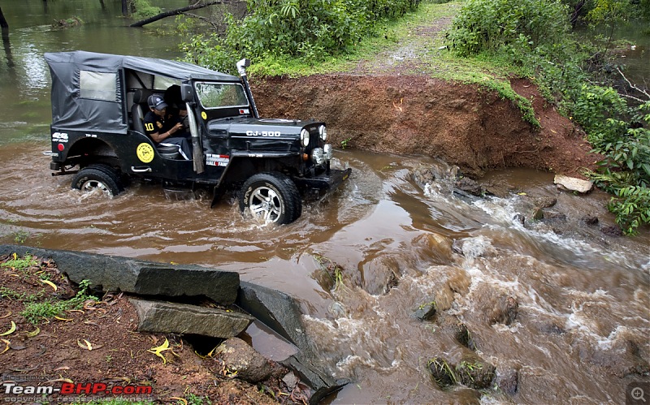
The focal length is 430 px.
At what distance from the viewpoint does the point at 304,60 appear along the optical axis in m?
9.28

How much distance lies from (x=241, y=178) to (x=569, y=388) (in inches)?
175

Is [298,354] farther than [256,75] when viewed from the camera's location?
No

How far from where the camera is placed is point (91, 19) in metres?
27.9

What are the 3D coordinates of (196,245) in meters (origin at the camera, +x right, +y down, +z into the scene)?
(-1.61, 0.54, 5.36)

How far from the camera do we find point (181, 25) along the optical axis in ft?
51.4

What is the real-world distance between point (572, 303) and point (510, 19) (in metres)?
7.17

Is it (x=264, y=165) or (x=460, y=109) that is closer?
(x=264, y=165)

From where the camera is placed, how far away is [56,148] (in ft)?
20.9

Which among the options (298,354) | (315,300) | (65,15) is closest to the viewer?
(298,354)

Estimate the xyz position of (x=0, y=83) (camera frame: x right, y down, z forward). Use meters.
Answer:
(-10.20, -3.75, 13.44)

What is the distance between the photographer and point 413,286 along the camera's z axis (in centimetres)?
470

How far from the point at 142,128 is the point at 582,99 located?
27.3 ft

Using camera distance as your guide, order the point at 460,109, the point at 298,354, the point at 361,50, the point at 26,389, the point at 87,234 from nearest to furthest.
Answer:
the point at 26,389
the point at 298,354
the point at 87,234
the point at 460,109
the point at 361,50

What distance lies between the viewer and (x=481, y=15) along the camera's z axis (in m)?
9.45

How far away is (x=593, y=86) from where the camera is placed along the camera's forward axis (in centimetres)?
921

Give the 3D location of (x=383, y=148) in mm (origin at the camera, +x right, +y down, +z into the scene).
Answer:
(1171, -1066, 8500)

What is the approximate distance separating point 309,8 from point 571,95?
20.0 feet

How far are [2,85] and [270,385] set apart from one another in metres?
14.8

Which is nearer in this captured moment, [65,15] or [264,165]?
[264,165]

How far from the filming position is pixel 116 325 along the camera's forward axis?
10.2 ft

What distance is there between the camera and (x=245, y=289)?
13.3 feet

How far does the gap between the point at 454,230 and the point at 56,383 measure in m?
4.86
